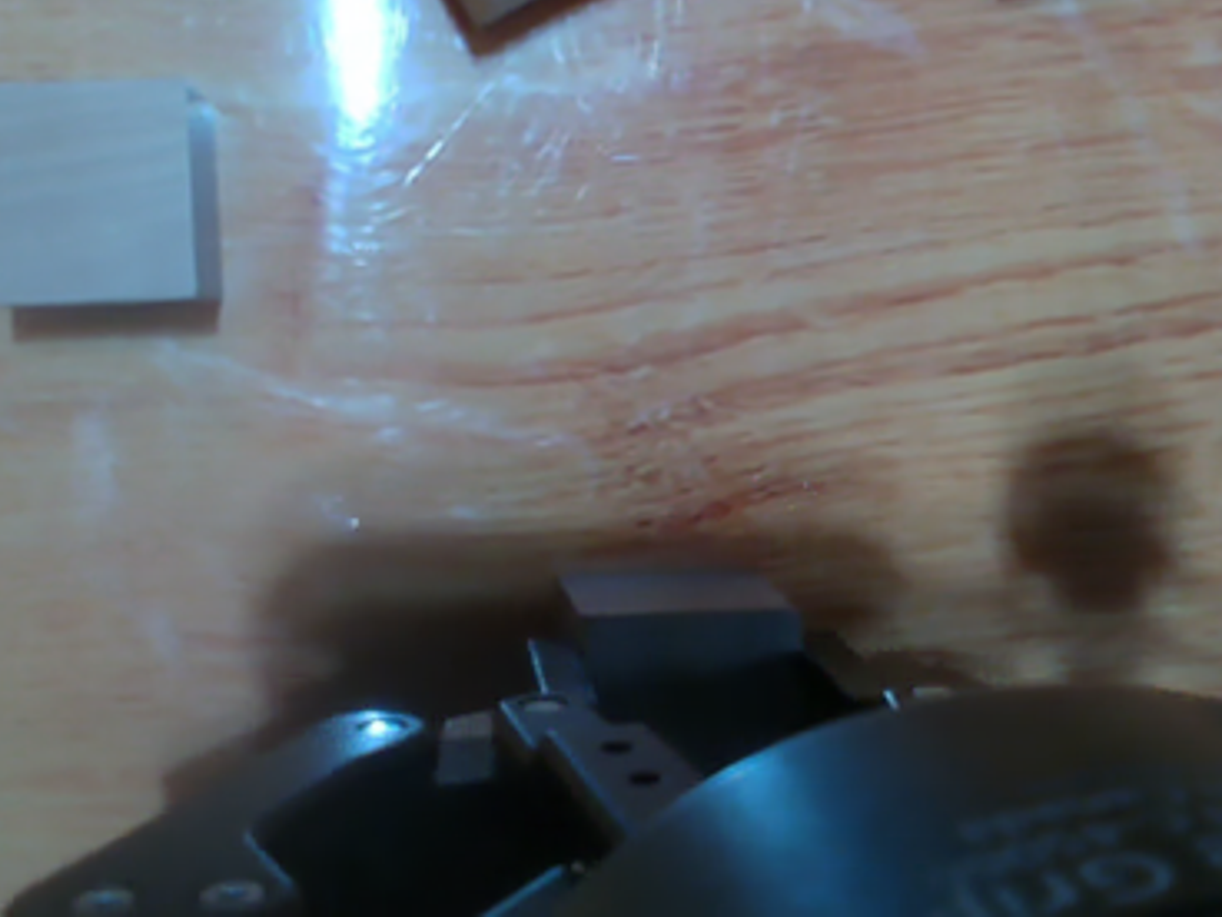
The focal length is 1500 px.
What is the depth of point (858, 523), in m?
0.230
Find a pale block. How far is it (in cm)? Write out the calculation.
Pixel: (91, 191)
Edge pixels: (85, 84), (92, 303)
Size in the image = sqrt((92 - 85)^2 + (303 - 84)^2) = 219 px
True size ≈ 2.8 cm
Depth = focal length * true size / size in the image = 1500 * 2.8 / 219 = 19.2 cm
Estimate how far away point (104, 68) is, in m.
0.224
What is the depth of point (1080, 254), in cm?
23.0
